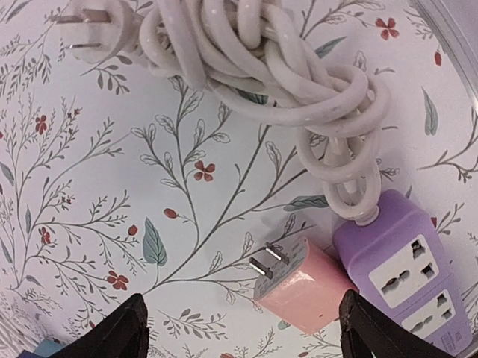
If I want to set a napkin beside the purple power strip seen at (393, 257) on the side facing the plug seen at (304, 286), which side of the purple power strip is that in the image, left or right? left
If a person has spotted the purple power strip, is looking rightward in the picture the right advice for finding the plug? no
